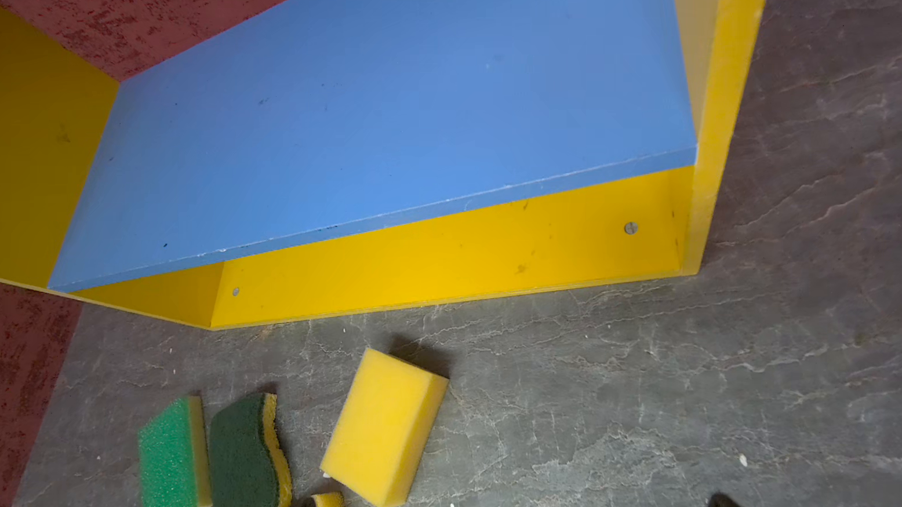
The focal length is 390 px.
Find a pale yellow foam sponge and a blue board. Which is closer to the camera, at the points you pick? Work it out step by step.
Pale yellow foam sponge: at (378, 441), depth ~ 30.2 cm
Blue board: at (432, 88), depth ~ 21.9 cm
Comparison: 21.9 < 30.2
Answer: blue board
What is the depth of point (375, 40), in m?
0.25
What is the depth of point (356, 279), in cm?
37.9
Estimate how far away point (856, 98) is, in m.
0.27
